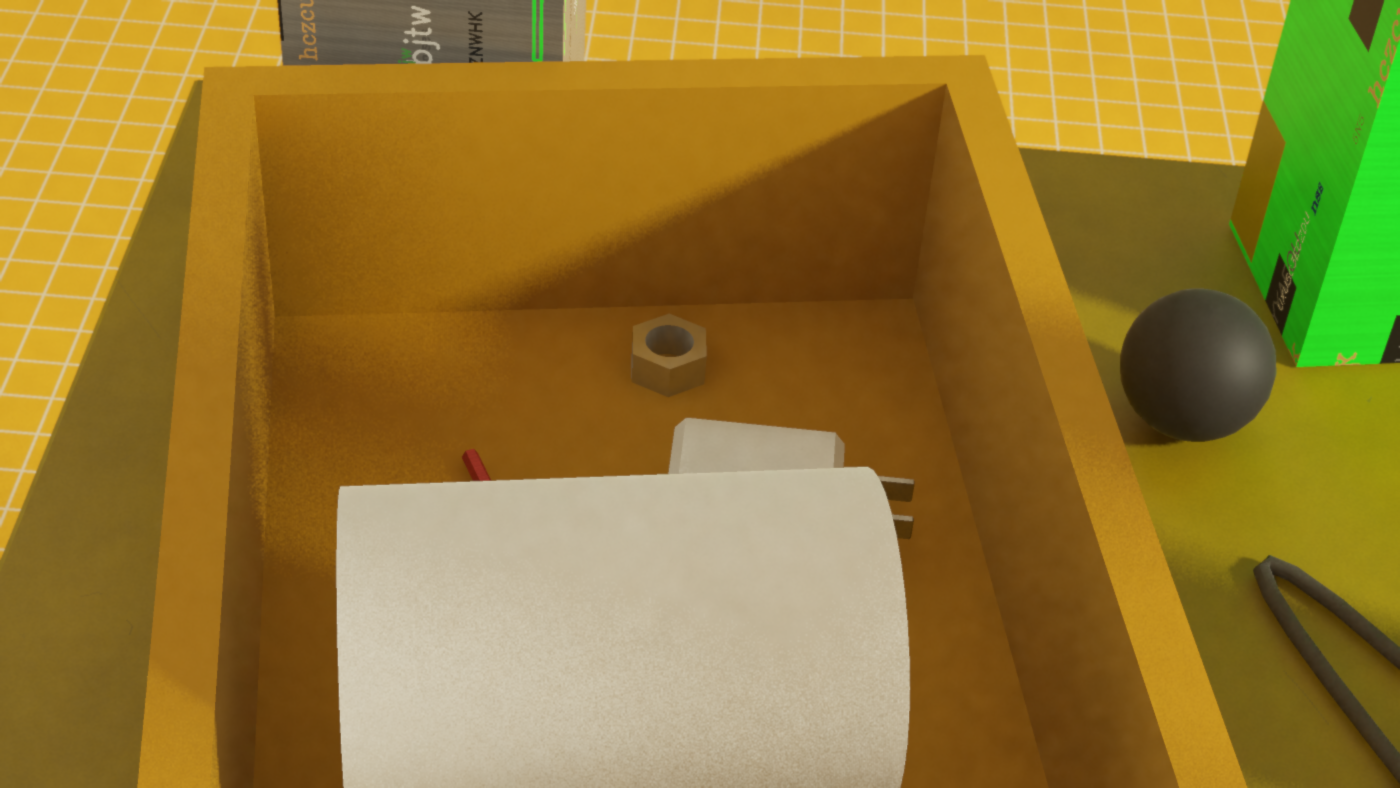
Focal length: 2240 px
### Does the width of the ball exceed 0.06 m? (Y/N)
N.

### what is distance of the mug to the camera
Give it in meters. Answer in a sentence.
The mug has a depth from the camera of 0.404 m.

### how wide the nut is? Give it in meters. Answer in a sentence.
Measured across, the nut comes to 0.019 m.

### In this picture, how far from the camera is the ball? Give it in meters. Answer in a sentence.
The distance from the camera to the ball is 0.562 m.

